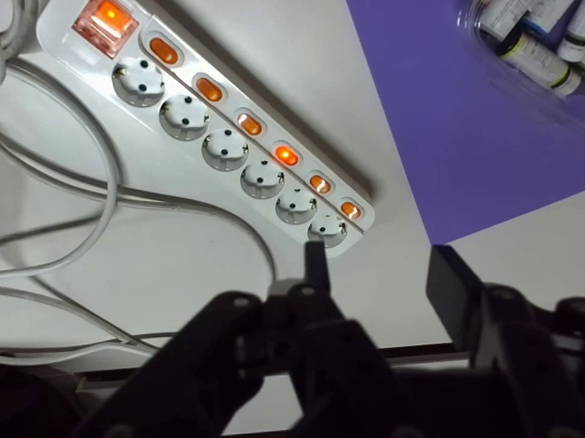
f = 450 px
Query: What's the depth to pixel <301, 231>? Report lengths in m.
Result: Roughly 0.435m from the viewpoint.
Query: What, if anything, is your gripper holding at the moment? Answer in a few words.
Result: Nothing, it's empty.
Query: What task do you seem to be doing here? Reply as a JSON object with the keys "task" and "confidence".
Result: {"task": "operating the switches on a power strip", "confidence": "medium"}
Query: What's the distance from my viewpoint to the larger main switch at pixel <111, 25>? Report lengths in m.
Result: The depth is 0.319m.
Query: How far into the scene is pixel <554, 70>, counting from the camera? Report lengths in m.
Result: About 0.370m.
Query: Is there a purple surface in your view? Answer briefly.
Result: Yes, at the upper right.
